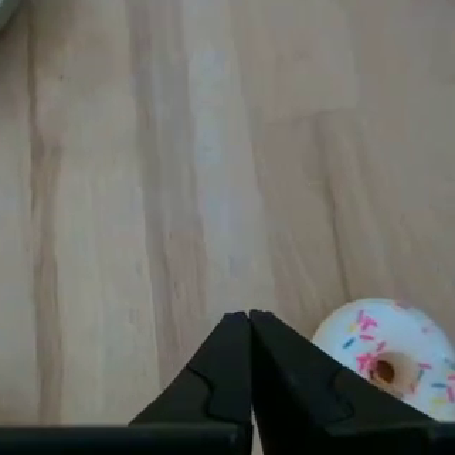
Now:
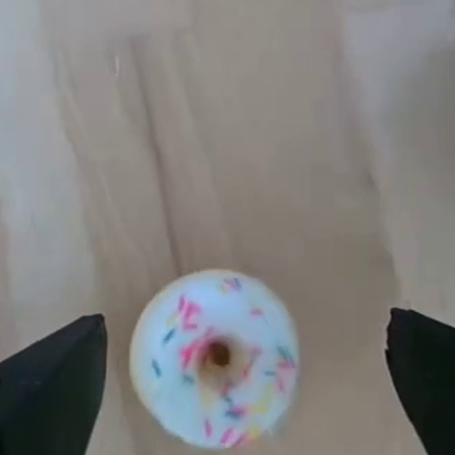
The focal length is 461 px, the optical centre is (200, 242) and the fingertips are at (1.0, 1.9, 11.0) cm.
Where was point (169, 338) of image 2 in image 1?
[348, 344]
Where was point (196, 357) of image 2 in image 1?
[368, 367]
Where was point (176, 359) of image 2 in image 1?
[354, 363]
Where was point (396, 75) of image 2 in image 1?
out of view
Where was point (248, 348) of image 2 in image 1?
[417, 364]
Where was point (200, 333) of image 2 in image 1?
[374, 346]
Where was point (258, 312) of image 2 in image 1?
[429, 331]
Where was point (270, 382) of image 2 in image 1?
[438, 393]
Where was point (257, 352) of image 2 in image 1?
[426, 366]
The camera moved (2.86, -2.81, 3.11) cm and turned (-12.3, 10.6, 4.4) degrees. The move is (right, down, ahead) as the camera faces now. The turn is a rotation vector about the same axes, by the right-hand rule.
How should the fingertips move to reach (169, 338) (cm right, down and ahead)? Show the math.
In image 1: (348, 344)
Lens distortion: small
With the camera's turn undone = (348, 344) rotated by (12.3, -10.6, -4.4) degrees = (259, 233)
Disparity in y = 233 - 338 = -105 px
Pixels from centre = 233 - 242 = -9 px
Depth = (focal length * move down - pixels from centre * move ahead) / disparity = (461 * (-2.81) - (-9) * 3.11) / (-105) = (-1295.41 - (-27.99)) / (-105) = -1267.42 / (-105) = 12.1 cm
Right of the camera = (x - centre x) * depth / focal length = (169 - 200) * 12.1 / 461 = -0.8 cm
Down from the camera = (y - centre y) * depth / focal length = (338 - 242) * 12.1 / 461 = 2.5 cm
Offset = (right, down, depth) - fingertips = (-0.8, 2.5, 12.1) - (1.0, 1.9, 11.0) = (-1.8, 0.6, 1.1) cm
Between the fingers? maybe
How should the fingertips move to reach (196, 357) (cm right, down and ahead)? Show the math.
In image 1: (368, 367)
Lens distortion: small
With the camera's turn undone = (368, 367) rotated by (12.3, -10.6, -4.4) degrees = (277, 253)
Disparity in y = 253 - 357 = -104 px
Pixels from centre = 253 - 242 = 11 px
Depth = (focal length * move down - pixels from centre * move ahead) / disparity = (461 * (-2.81) - 11 * 3.11) / (-104) = (-1295.41 - 34.21) / (-104) = -1329.62 / (-104) = 12.8 cm
Right of the camera = (x - centre x) * depth / focal length = (196 - 200) * 12.8 / 461 = -0.1 cm
Down from the camera = (y - centre y) * depth / focal length = (357 - 242) * 12.8 / 461 = 3.2 cm
Offset = (right, down, depth) - fingertips = (-0.1, 3.2, 12.8) - (1.0, 1.9, 11.0) = (-1.1, 1.3, 1.8) cm
Between the fingers? no
